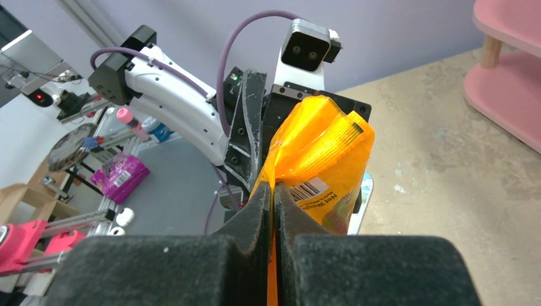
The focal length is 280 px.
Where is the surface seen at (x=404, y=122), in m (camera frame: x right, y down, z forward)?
(0.286, -0.077, 0.611)

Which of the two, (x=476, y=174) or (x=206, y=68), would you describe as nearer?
(x=476, y=174)

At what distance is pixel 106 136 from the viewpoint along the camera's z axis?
1189 millimetres

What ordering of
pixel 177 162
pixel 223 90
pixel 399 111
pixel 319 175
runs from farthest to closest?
pixel 177 162, pixel 399 111, pixel 223 90, pixel 319 175

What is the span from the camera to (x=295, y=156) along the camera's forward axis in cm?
13.9

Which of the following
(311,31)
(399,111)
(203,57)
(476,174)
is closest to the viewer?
(311,31)

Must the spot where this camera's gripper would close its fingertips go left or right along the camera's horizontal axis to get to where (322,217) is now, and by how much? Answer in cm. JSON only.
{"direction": "right", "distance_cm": 2.8}

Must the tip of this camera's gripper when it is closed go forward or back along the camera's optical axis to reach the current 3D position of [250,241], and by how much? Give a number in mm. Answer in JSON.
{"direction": "back", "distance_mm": 78}

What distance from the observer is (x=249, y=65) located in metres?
0.716

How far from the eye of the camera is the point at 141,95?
17.47 inches

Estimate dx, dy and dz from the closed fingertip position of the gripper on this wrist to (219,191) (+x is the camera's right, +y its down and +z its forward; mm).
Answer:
(-137, 69, 533)

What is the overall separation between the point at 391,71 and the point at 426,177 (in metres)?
0.344

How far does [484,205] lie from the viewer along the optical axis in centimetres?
45.4

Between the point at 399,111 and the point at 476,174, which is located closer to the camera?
the point at 476,174

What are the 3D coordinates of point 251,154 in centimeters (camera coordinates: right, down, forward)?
(-2.2, -0.3, 25.2)

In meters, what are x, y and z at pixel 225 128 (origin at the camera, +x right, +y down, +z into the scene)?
(-0.073, -0.043, 0.406)

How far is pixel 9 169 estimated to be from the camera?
85.04 inches

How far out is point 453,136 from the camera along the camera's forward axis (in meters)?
0.546

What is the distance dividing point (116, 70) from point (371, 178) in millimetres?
479

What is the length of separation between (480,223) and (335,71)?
0.475 metres

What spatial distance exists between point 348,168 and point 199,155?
2.336 feet

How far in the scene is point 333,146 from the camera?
5.33 inches

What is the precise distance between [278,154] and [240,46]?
0.606 m

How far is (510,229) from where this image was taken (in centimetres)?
42.1

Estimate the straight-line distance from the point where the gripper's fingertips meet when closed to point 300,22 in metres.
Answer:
0.196

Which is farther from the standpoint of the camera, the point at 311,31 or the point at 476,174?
the point at 476,174

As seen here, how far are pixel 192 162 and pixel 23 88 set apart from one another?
28.38 inches
